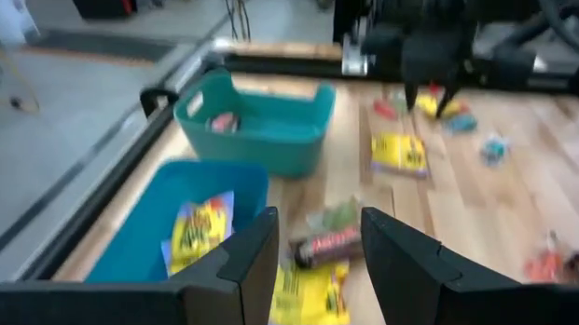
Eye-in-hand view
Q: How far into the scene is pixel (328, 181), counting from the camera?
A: 41 cm
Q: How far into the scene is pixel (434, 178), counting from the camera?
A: 41 cm
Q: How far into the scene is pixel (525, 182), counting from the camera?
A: 40 cm
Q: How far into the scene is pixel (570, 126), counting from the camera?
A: 49 cm
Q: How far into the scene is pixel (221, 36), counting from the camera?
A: 302 cm
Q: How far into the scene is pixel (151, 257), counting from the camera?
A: 32 cm
